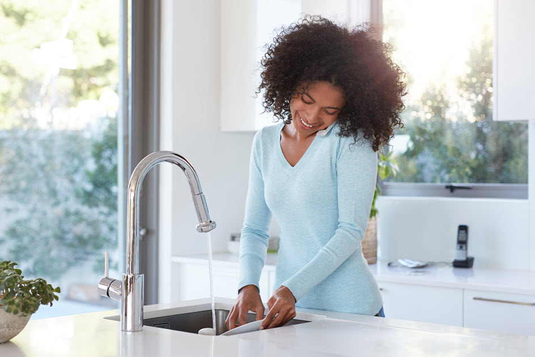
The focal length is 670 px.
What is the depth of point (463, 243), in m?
2.795
